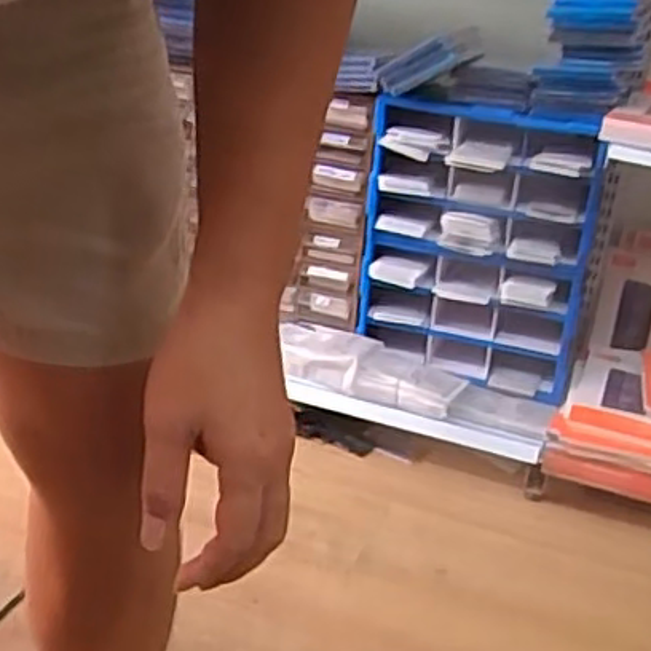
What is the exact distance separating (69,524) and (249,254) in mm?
324

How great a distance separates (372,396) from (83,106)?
99.6 cm

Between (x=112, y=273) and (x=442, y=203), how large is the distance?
3.070 ft

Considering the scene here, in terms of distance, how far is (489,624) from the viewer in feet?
4.14

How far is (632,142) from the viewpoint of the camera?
1.24 metres

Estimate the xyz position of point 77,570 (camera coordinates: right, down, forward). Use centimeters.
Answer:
(-19.0, 18.8, 72.2)

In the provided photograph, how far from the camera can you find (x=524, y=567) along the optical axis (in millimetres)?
1378

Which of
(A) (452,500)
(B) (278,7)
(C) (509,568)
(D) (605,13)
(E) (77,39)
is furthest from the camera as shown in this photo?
(A) (452,500)

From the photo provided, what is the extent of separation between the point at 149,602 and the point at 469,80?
0.94m

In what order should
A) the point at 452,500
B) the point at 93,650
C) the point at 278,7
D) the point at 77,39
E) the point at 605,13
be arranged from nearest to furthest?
the point at 278,7 → the point at 77,39 → the point at 93,650 → the point at 605,13 → the point at 452,500

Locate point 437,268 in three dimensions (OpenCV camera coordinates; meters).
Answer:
(0.186, -0.093, 1.508)

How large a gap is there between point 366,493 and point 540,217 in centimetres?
52.5

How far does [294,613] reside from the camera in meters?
1.24

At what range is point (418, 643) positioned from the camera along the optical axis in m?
1.22

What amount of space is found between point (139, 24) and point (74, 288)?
0.17 meters

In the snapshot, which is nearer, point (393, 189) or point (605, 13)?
point (605, 13)

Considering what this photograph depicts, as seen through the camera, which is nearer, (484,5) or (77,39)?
(77,39)

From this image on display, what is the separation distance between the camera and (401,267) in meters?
1.52

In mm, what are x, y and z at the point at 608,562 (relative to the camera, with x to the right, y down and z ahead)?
(436, 366, 1385)

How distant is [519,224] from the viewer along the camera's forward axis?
1429 millimetres

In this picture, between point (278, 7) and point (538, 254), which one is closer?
point (278, 7)

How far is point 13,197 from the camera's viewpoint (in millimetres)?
553

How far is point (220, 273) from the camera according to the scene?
48.6 cm
